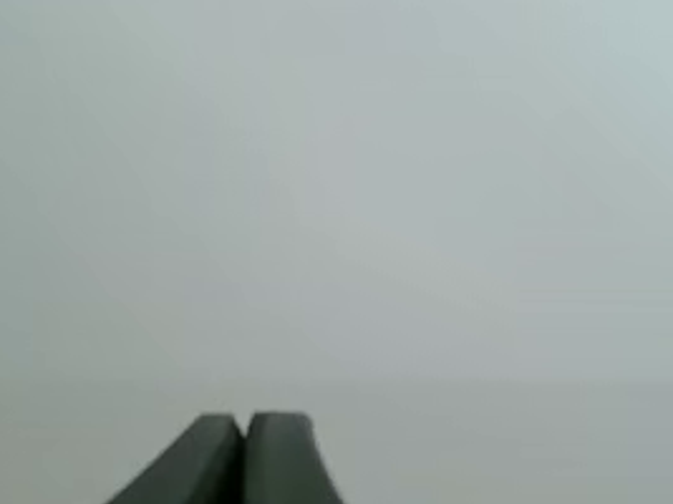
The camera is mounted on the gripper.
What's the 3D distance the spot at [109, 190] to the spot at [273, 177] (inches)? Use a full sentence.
The spot at [109, 190] and the spot at [273, 177] are 2.9 inches apart.
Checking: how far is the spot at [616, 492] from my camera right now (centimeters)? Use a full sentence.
Along the camera's viewing axis, the spot at [616, 492] is 48.7 centimeters out.
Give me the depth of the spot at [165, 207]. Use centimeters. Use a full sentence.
The distance between the lens and the spot at [165, 207] is 43.4 centimeters.
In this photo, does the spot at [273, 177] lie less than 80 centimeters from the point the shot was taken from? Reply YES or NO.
YES
